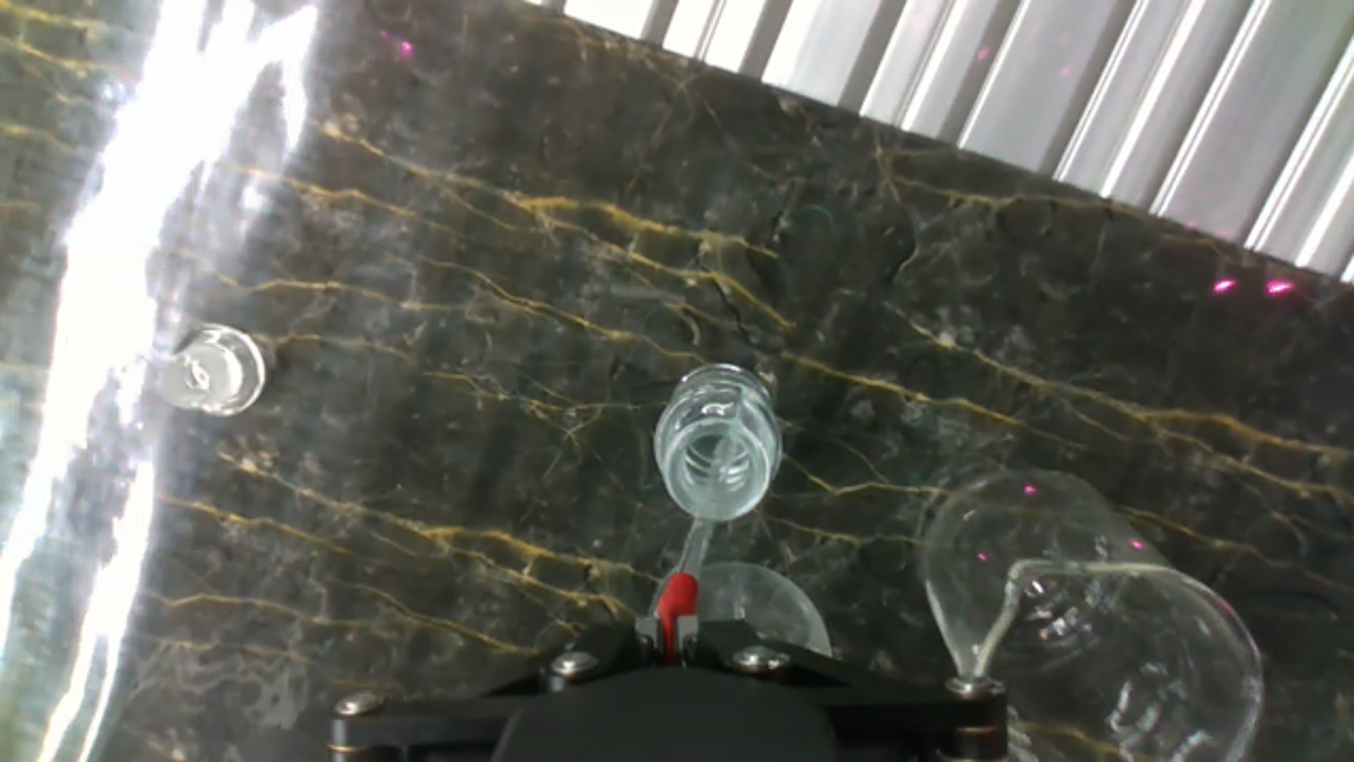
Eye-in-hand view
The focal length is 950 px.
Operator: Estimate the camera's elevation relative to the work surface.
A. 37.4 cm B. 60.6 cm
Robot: A.
